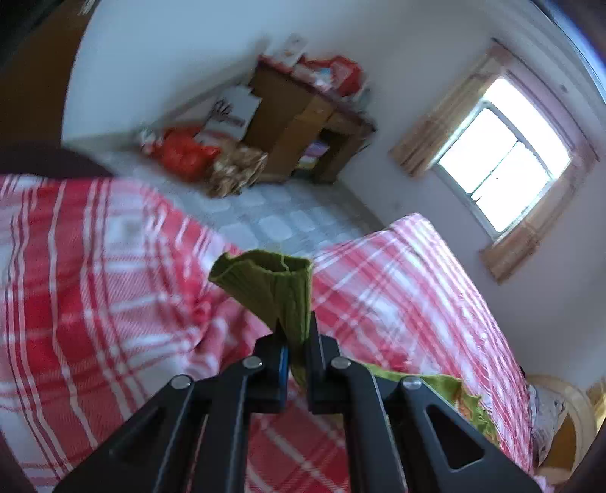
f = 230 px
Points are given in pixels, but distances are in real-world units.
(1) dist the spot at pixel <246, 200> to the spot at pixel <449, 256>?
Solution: about 1.160 metres
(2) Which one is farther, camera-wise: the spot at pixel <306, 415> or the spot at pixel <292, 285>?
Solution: the spot at pixel <306, 415>
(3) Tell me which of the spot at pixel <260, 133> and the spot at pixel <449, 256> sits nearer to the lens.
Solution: the spot at pixel <449, 256>
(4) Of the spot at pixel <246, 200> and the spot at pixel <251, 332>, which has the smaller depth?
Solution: the spot at pixel <251, 332>
